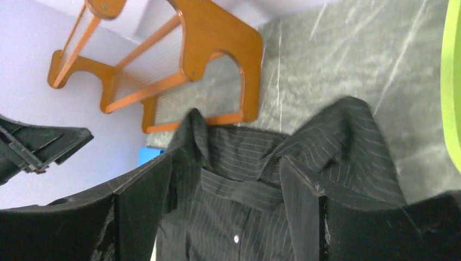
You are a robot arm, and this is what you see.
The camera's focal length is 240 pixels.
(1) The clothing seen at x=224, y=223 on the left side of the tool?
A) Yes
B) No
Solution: A) Yes
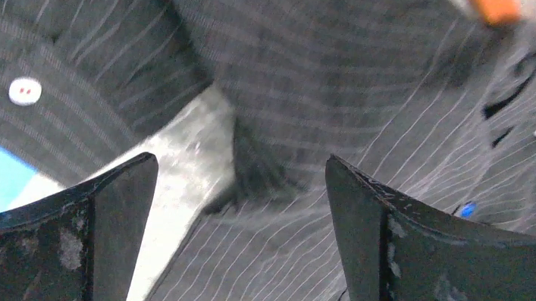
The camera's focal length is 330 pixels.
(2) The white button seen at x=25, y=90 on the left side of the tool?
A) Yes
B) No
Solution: A) Yes
